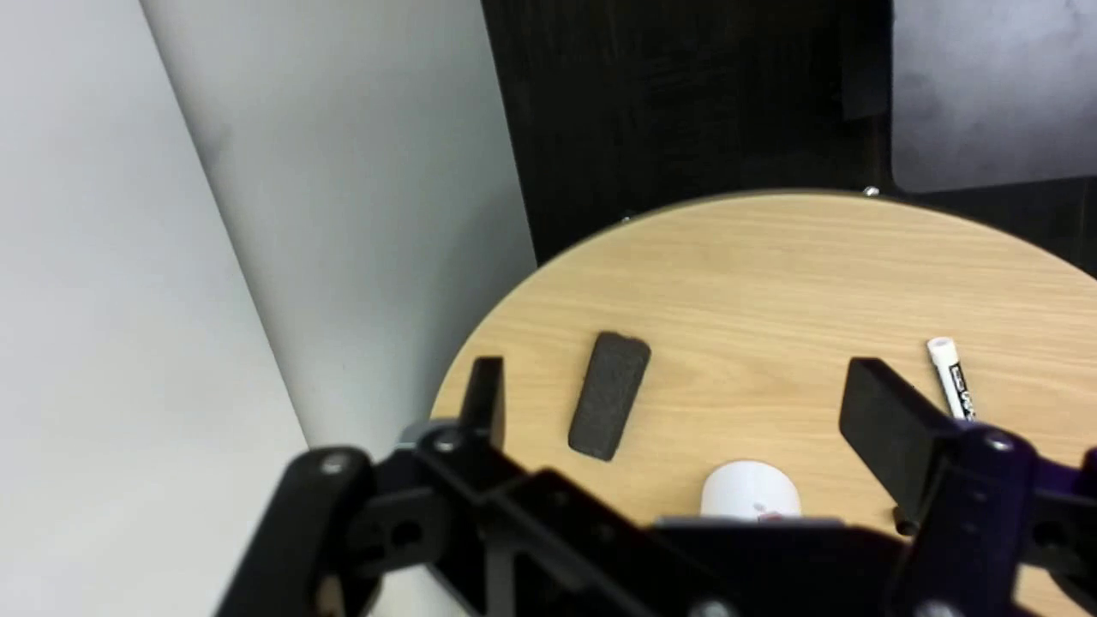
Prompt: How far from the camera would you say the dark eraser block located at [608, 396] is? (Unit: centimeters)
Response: Depth: 57.9 centimeters.

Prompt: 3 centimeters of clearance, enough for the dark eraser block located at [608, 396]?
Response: No

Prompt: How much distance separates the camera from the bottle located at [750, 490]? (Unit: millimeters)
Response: The bottle located at [750, 490] sits about 562 millimeters away.

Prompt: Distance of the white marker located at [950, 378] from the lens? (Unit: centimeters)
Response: It's roughly 51.1 centimeters from the lens.

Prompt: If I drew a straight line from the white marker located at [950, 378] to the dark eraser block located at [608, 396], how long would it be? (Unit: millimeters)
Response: 280 millimeters or so.

